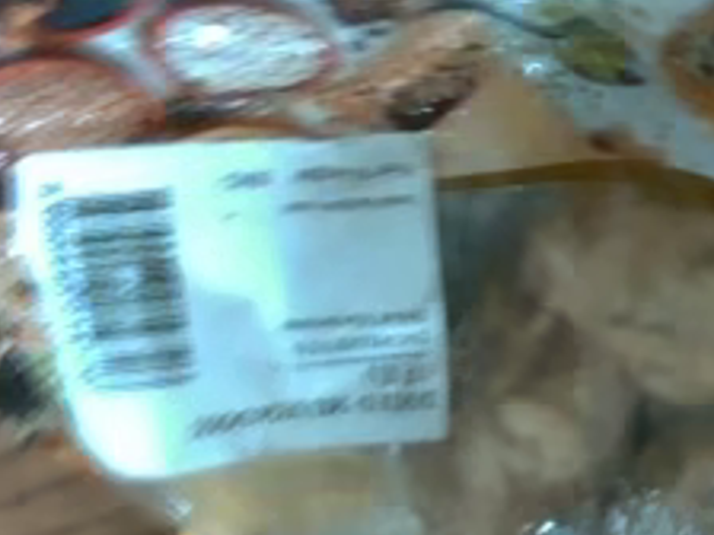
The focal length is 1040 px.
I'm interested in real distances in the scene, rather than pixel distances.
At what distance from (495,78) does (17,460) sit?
11.8 cm

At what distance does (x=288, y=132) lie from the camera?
0.131 metres

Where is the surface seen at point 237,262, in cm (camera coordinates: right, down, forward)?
(-1.4, 0.0, 13.0)

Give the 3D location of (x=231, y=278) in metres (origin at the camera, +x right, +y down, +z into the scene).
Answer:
(-0.014, 0.002, 0.130)

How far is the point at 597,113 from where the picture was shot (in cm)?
12.9

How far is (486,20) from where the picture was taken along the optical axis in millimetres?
129

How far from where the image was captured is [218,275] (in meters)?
0.130

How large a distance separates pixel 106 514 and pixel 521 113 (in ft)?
0.367

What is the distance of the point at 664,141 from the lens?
0.422 ft

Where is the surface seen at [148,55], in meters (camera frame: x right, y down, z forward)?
(-0.023, -0.024, 0.131)

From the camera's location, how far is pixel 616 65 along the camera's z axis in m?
0.128

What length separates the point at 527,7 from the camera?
0.129m

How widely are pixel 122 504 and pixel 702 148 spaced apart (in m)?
0.122

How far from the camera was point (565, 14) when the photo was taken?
129mm

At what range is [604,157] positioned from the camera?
13.1cm
